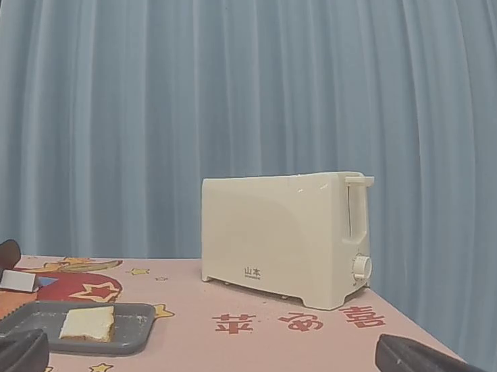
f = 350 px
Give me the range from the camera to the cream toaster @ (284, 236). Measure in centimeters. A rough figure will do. 42
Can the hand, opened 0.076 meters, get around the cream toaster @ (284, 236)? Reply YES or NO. NO
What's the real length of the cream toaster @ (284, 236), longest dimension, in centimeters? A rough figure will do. 24
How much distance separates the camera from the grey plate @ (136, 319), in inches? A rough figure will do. 14
